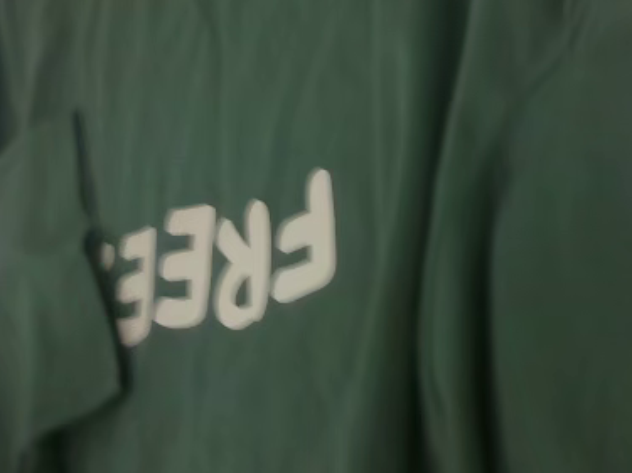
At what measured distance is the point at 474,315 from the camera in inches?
11.85

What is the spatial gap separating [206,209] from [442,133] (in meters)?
0.15

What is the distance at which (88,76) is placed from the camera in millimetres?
546

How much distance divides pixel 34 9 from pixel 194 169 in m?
0.22

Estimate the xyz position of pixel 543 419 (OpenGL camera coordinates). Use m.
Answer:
(0.063, -0.051, -0.281)

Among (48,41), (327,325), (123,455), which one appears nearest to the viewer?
(327,325)

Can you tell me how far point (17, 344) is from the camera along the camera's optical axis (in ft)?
1.71

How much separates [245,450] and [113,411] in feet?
0.32

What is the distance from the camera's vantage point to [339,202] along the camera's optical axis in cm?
37.2

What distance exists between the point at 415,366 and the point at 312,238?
88mm

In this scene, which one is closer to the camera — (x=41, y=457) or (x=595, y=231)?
(x=595, y=231)

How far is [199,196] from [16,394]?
0.16 meters

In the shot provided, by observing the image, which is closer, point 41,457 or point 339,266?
point 339,266

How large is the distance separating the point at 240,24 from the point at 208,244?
9.7cm

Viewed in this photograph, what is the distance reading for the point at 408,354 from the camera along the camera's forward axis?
0.31 meters

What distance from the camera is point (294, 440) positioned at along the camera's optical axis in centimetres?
36.2

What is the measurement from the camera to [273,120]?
0.41 m

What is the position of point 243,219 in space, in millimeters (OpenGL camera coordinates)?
(-29, 7, -415)

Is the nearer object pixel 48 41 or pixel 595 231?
pixel 595 231

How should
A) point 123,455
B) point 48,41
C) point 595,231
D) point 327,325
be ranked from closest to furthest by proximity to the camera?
point 595,231
point 327,325
point 123,455
point 48,41

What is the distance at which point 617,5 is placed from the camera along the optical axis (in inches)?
11.57

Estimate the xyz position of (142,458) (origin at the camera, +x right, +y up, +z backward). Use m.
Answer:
(-0.074, -0.095, -0.432)

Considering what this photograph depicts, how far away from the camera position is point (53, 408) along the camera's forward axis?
47.4 centimetres
